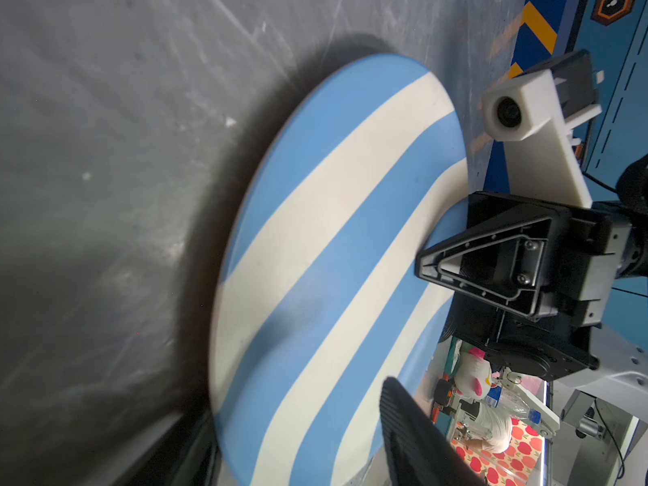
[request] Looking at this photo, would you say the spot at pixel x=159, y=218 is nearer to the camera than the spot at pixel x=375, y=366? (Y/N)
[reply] Y
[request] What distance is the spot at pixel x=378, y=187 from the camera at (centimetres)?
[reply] approximately 12.6 cm
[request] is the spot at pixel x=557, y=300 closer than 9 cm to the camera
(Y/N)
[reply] N
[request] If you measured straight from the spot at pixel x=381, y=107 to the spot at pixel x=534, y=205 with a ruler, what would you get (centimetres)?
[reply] approximately 13.1 cm
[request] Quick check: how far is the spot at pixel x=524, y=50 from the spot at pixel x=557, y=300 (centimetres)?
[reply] approximately 50.8 cm
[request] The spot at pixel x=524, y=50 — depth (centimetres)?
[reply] approximately 49.7 cm
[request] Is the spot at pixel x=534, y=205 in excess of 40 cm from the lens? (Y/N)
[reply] N
